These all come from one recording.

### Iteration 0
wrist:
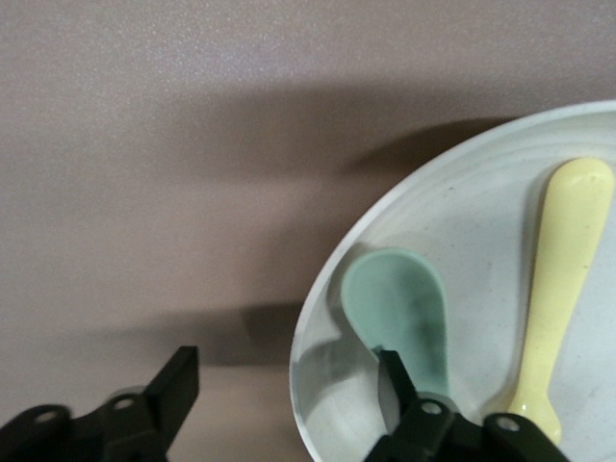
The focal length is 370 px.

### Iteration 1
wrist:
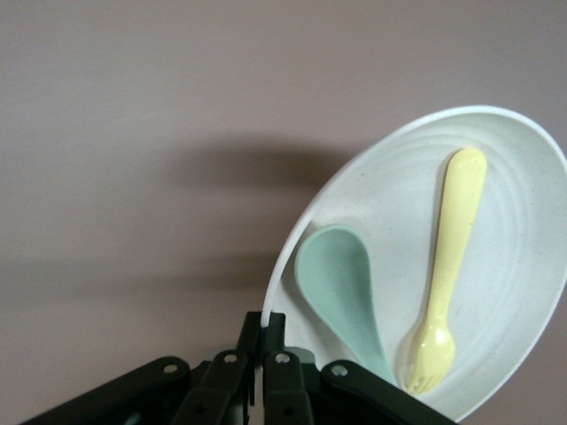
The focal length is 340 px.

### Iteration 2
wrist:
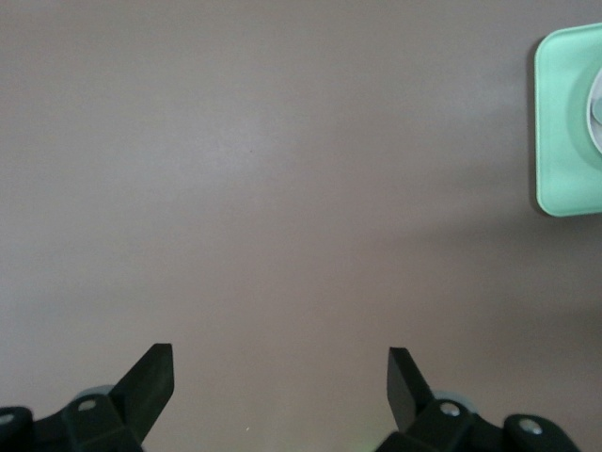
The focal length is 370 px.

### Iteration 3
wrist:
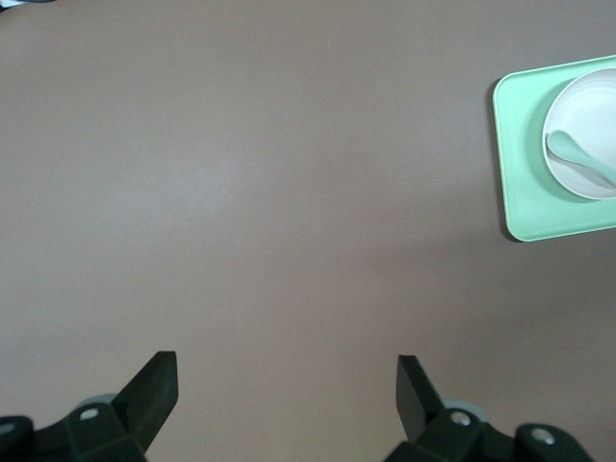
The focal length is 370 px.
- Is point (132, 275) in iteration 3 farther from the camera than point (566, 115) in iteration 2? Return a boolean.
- true
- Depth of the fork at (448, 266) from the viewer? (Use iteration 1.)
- 17.7cm
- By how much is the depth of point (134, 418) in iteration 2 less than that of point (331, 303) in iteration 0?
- 3.0cm
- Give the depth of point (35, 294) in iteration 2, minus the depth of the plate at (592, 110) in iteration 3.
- 10.0cm
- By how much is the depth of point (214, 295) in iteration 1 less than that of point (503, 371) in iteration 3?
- 35.7cm
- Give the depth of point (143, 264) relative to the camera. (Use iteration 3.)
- 61.8cm
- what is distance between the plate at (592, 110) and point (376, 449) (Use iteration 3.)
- 65.4cm
